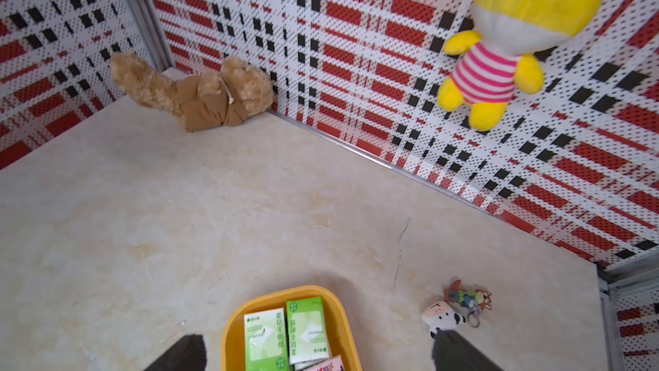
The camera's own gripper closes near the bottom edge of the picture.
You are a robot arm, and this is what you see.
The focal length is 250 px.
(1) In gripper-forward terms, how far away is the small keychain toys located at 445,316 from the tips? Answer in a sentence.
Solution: Looking down the gripper's axis, the fingertips are behind the small keychain toys located at 445,316 by 0.222 metres.
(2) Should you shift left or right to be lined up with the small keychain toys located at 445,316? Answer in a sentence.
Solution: Aligning the TCP with the small keychain toys located at 445,316 requires a shift to the right.
